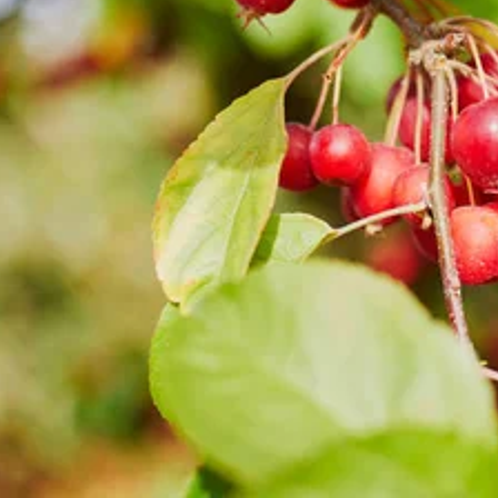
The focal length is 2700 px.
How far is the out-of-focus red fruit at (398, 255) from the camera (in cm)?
97.9
